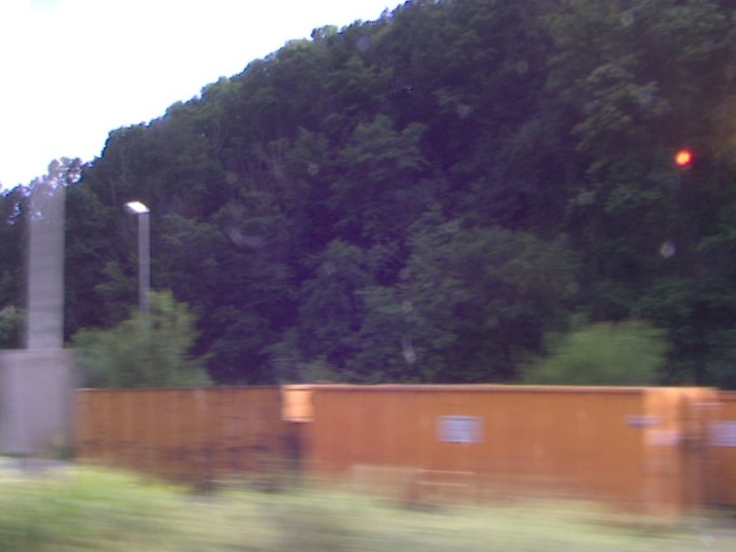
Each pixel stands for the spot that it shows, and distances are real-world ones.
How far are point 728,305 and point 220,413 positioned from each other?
223 feet

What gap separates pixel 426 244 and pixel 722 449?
63.6 m

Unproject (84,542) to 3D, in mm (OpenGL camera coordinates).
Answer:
(-1646, -1479, -4994)

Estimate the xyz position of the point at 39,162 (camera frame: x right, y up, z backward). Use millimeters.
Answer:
(-2967, 966, -8128)

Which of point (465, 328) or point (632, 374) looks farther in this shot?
point (465, 328)

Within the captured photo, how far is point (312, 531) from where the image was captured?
15.6ft

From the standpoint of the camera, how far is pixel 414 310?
72660 mm

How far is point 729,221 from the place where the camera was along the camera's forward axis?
259 feet

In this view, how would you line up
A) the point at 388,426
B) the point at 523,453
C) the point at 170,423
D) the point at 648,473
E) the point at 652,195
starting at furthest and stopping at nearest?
the point at 652,195 → the point at 170,423 → the point at 388,426 → the point at 523,453 → the point at 648,473

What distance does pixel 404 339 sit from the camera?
72.2m

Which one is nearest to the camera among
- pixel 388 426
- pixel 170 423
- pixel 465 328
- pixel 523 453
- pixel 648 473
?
pixel 648 473

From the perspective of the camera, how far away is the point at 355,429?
16.5 m

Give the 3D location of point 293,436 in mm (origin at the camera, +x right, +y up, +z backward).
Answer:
(-1516, -3117, -17808)

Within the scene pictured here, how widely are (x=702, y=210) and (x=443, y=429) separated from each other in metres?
72.6

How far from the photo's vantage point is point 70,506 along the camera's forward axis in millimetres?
5185

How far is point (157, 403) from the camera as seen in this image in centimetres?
1961

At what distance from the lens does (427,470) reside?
1554cm

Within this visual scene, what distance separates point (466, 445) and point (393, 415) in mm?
1567

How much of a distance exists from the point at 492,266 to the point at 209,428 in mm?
62632

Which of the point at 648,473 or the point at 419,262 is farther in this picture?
the point at 419,262

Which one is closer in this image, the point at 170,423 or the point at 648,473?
the point at 648,473

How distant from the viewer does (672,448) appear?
1376cm

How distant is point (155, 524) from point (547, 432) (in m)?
9.99
